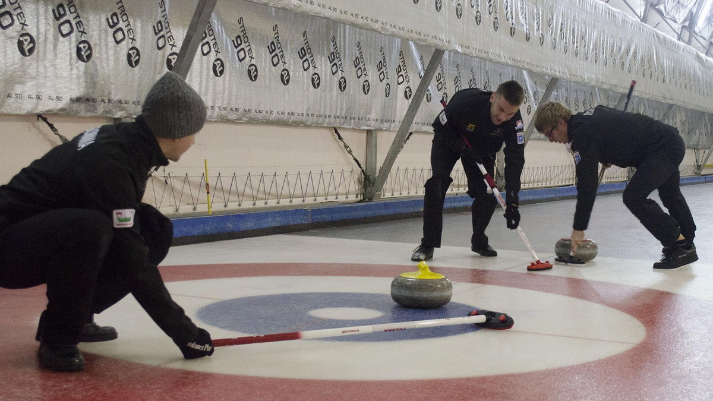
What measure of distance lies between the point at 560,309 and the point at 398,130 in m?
5.26

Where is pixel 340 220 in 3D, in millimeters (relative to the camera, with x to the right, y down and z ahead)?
(-183, 219, 7793)

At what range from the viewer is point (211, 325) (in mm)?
2920

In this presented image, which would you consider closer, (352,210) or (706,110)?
(352,210)

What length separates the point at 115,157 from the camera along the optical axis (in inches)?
84.2

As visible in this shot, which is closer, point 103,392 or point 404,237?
point 103,392

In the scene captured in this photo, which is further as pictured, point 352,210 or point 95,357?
point 352,210

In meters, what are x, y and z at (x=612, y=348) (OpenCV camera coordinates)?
(0.98, 0.56, 2.66)

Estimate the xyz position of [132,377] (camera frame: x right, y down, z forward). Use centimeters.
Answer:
(-70, 55, 217)

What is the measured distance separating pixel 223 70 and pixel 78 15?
1.51 m

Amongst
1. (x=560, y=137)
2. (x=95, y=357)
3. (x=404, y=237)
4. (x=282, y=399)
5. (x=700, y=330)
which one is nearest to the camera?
(x=282, y=399)

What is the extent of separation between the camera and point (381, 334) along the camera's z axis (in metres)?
2.80

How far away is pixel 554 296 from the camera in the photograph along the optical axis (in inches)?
148

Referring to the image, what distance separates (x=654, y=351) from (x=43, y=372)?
215 cm

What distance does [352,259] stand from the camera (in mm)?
5117

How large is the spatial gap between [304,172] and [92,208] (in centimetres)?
578

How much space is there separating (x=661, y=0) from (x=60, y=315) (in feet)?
65.4

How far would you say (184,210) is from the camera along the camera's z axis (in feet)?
21.6

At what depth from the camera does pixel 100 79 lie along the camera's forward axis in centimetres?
555

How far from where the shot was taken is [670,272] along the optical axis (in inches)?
186

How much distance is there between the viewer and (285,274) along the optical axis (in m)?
4.34

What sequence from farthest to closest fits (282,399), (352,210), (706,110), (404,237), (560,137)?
(706,110)
(352,210)
(404,237)
(560,137)
(282,399)

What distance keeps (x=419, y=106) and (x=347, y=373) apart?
654cm
